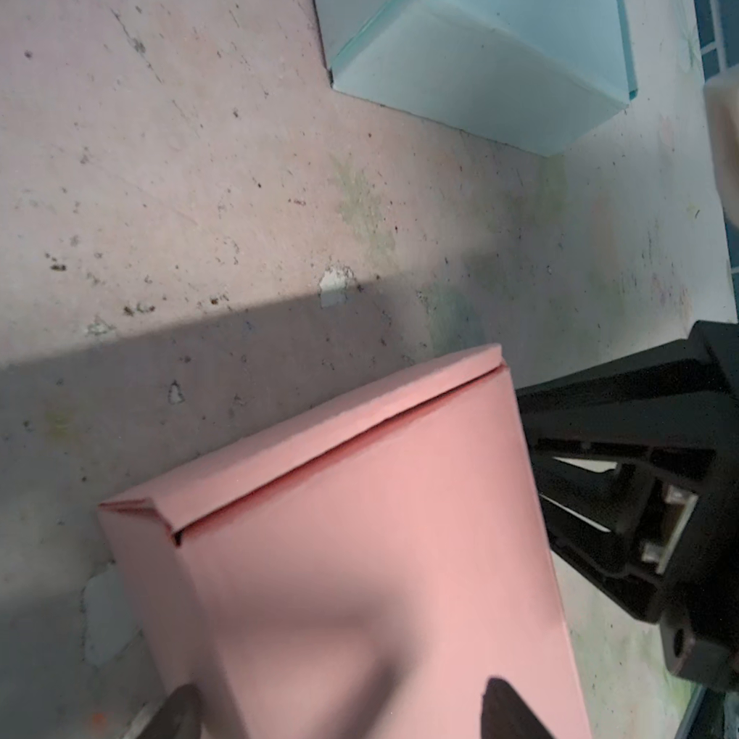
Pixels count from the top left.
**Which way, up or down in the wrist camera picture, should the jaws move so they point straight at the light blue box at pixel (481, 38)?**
up

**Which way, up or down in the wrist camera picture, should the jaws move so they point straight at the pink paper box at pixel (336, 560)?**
up

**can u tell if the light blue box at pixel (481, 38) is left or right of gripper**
right

